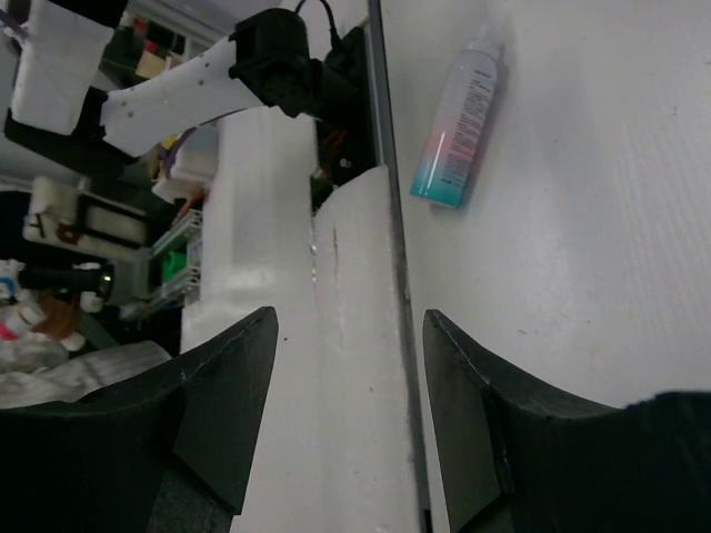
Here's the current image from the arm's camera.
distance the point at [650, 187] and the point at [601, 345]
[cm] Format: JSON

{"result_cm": 10.8}

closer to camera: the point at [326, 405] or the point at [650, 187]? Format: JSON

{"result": "point at [650, 187]"}

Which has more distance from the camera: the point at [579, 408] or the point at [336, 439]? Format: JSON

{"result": "point at [336, 439]"}

